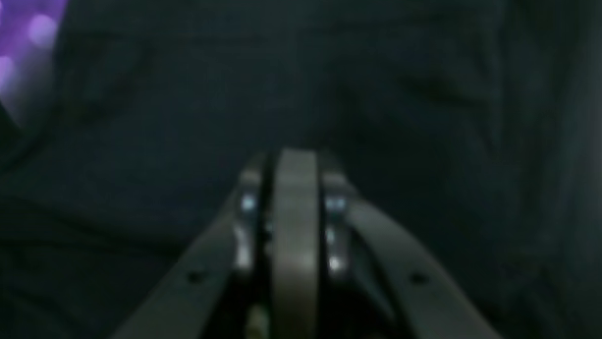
<question>I need to know: is point <392, 155> over 8.3 cm from the camera? (yes/no)</question>
<answer>yes</answer>
<question>Can you tell me which is farther away, point <521, 281> or point <191, 52>?</question>
<answer>point <191, 52></answer>
<question>Please compute the straight-line distance between point <392, 155> and point <160, 28>. [cm] Number only.</question>
<answer>9.7</answer>
<question>Depth to point <572, 301>, please. [cm] Number only.</question>
<answer>15.8</answer>
<question>Estimate the camera's range to point <78, 169>. [cm] Number only.</question>
<answer>20.5</answer>
